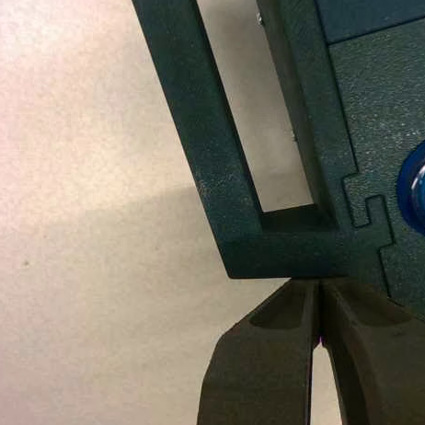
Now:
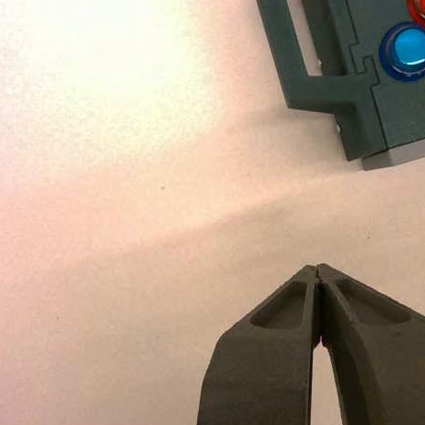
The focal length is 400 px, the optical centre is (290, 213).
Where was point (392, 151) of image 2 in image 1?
hidden
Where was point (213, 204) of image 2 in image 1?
[104, 290]
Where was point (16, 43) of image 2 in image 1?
out of view
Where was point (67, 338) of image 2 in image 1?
out of view
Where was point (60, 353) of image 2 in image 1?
out of view
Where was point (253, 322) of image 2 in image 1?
on the gripper
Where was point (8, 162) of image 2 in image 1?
out of view
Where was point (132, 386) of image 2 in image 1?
out of view
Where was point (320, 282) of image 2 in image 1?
on the gripper
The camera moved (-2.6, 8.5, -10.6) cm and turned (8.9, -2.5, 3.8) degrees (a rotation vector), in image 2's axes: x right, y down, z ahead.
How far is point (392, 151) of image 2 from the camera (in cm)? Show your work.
In image 1: hidden, so can't triangulate
Depth ≈ 22.7 cm
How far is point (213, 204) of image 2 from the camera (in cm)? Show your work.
In image 1: (104, 290)
Lens distortion: small
Without the rotation = (104, 290) rotated by (-8.9, 2.5, -3.8) degrees = (125, 367)
Disparity in y = 367 - 204 = 163 px
Pixels from centre = 367 - 213 = 154 px
Depth = (focal length · move down - pixels from centre · move ahead) / disparity = (400 · 8.5 - 154 · (-10.6)) / 163 = (3400 - (-1632.4)) / 163 = 5032.4 / 163 = 30.9 cm
